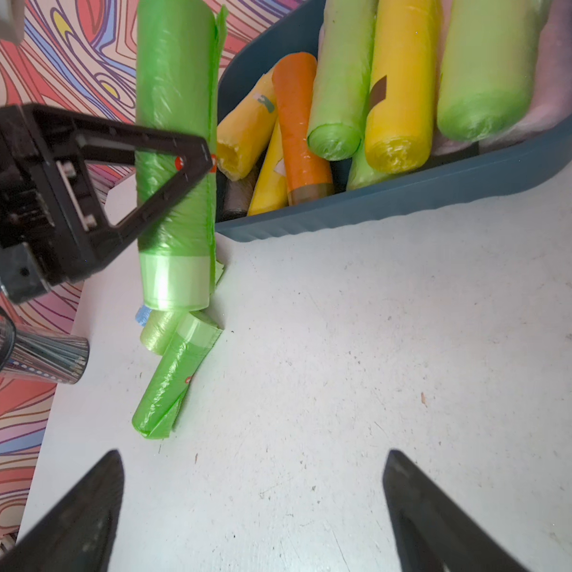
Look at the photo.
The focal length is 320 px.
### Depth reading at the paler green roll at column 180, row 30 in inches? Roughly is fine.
6 in.

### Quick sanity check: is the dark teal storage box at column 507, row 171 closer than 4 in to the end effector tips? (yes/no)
No.

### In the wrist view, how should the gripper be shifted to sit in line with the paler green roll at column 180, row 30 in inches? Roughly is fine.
Left by 1 in, up by 5 in.

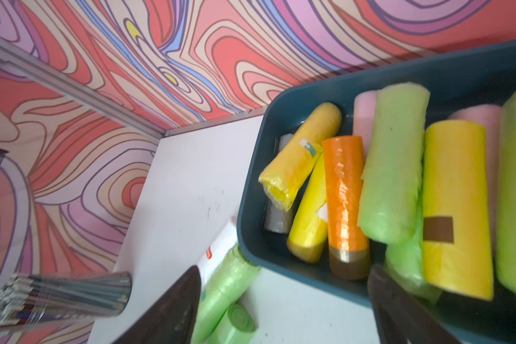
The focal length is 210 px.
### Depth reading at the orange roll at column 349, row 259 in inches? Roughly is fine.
9 in.

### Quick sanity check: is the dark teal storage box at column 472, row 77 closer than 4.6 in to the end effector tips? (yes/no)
No.

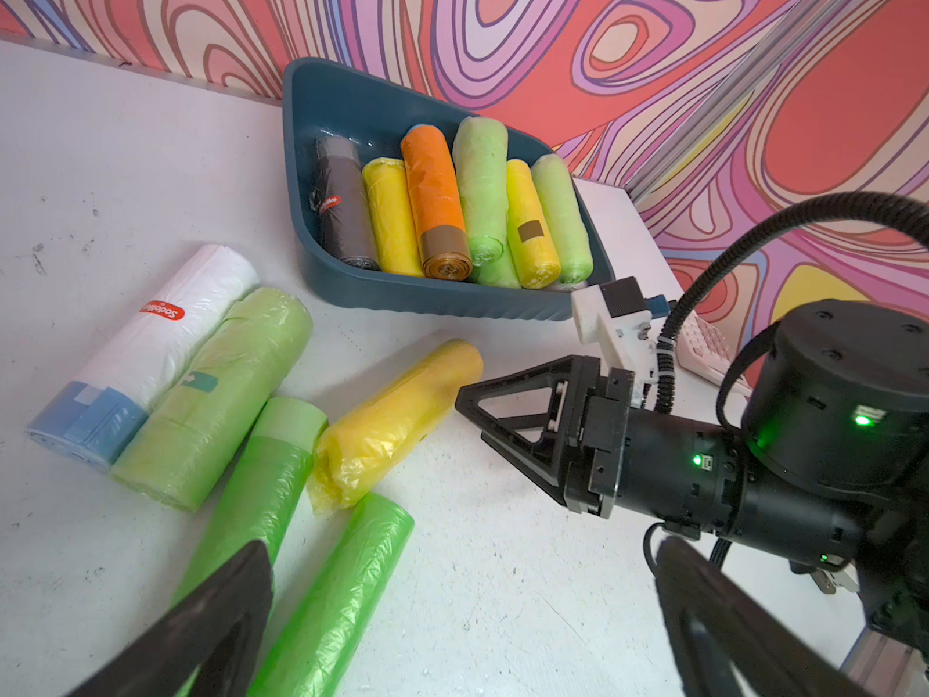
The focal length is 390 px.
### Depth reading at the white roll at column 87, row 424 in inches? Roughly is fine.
8 in.

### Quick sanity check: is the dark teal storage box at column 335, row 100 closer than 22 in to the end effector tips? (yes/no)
Yes.

